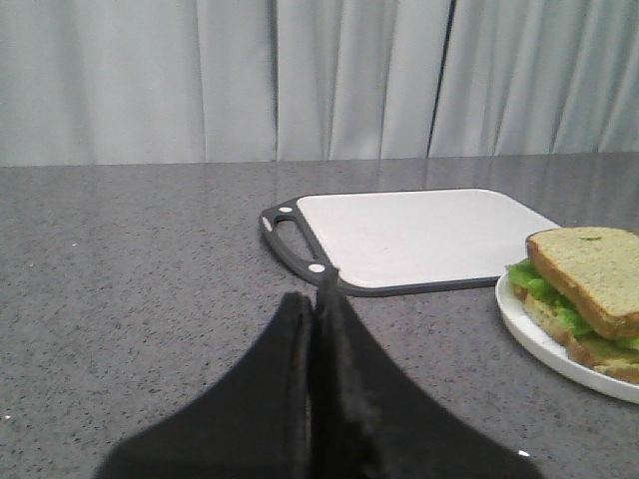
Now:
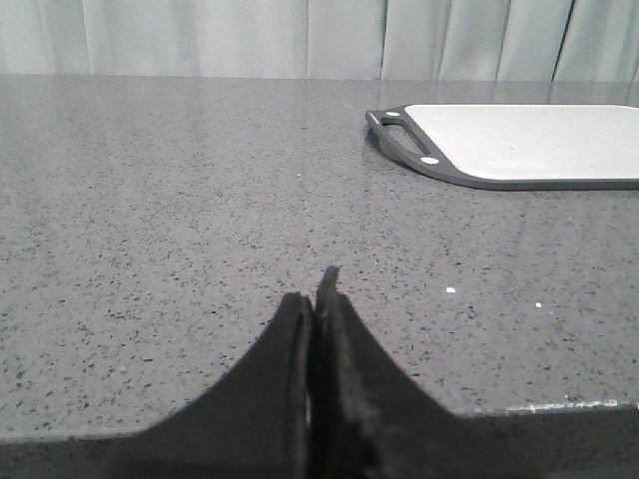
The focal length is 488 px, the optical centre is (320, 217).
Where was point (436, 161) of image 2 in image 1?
[322, 268]
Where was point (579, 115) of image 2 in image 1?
[445, 202]
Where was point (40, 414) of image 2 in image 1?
out of view
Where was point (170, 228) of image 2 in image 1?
[67, 376]
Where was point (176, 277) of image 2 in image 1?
[75, 440]
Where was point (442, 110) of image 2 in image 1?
[331, 202]
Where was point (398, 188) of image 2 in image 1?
hidden
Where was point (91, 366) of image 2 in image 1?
out of view
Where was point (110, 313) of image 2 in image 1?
out of view
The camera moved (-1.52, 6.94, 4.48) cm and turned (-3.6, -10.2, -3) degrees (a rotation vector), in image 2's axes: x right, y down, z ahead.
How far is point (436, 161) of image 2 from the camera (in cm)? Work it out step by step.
Match in image 1: (322, 268)
Lens distortion: small
Without the rotation = (322, 268) rotated by (3.6, 10.2, 3) degrees = (408, 240)
Parallax in y = 240 - 161 = 79 px
Pixels from centre = 240 - 217 = 23 px
Depth = (focal length * move down - pixels from centre * move ahead) / parallax = (488 * 6.94 - 23 * 4.48) / 79 = (3386.72 - 103.04) / 79 = 3283.68 / 79 = 41.6 cm
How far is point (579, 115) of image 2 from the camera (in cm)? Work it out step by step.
Match in image 1: (445, 202)
Lens distortion: small
Without the rotation = (445, 202) rotated by (3.6, 10.2, 3) degrees = (545, 179)
Parallax in y = 179 - 115 = 64 px
Pixels from centre = 179 - 217 = -38 px
Depth = (focal length * move down - pixels from centre * move ahead) / parallax = (488 * 6.94 - (-38) * 4.48) / 64 = (3386.72 - (-170.24)) / 64 = 3556.96 / 64 = 55.6 cm
